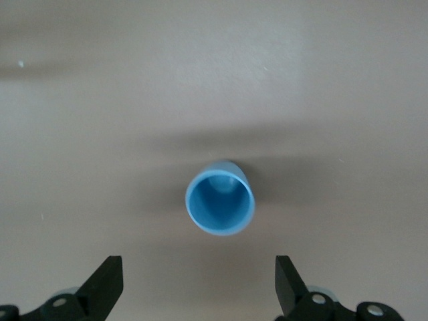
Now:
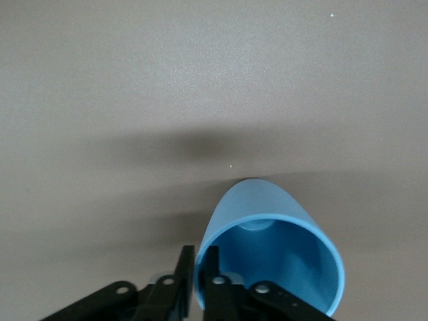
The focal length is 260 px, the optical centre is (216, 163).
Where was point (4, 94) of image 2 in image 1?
[85, 109]
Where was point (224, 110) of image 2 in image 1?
[206, 117]
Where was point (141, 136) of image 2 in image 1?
[159, 132]
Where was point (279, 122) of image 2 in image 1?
[238, 123]
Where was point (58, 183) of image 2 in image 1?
[112, 159]
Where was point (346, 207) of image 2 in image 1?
[282, 176]
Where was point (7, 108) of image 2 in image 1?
[86, 116]
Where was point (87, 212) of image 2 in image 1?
[128, 177]
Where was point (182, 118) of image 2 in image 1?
[182, 121]
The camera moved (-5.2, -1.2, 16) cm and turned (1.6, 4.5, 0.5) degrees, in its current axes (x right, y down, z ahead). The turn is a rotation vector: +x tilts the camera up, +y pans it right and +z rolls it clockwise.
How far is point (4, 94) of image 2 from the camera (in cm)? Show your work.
Match in image 1: (85, 109)
Lens distortion: small
With the camera's turn undone = (85, 109) rotated by (-1.6, -4.5, -0.5) degrees = (59, 116)
Parallax in x = 59 - 4 = 55 px
Pixels from centre = 59 - 216 = -157 px
Depth = (focal length × move right - pixels from centre × move ahead) / parallax = (260 × (-5.2) - (-157) × 16) / 55 = (-1352 - (-2512)) / 55 = 1160 / 55 = 21.1 cm
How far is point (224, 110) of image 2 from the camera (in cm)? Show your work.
Match in image 1: (206, 117)
Lens distortion: small
With the camera's turn undone = (206, 117) rotated by (-1.6, -4.5, -0.5) degrees = (185, 124)
Parallax in x = 185 - 224 = -39 px
Pixels from centre = 185 - 216 = -31 px
Depth = (focal length × move right - pixels from centre × move ahead) / parallax = (260 × (-5.2) - (-31) × 16) / (-39) = (-1352 - (-496)) / (-39) = -856 / (-39) = 21.9 cm
